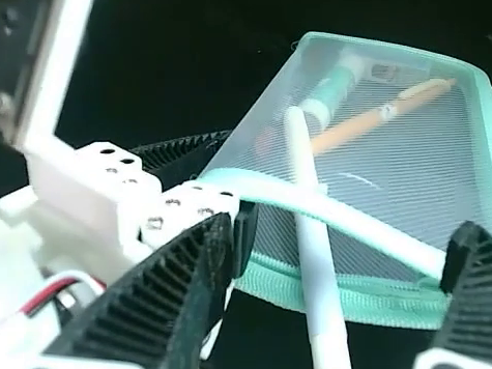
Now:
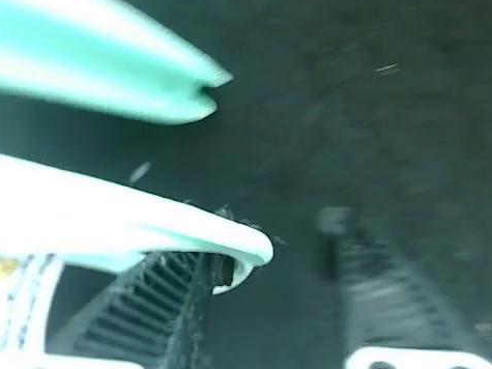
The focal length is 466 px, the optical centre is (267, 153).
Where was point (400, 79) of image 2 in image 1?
out of view
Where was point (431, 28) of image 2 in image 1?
out of view
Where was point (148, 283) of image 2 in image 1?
on the gripper
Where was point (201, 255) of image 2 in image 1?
on the gripper
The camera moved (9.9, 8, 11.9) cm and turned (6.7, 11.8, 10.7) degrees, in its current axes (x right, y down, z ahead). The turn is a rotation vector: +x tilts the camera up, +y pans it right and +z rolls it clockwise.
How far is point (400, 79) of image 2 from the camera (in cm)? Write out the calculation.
Match in image 1: out of view, so can't triangulate
Depth ≈ 20.2 cm
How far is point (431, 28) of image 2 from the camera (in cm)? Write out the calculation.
Match in image 1: out of view, so can't triangulate
Depth ≈ 21.1 cm
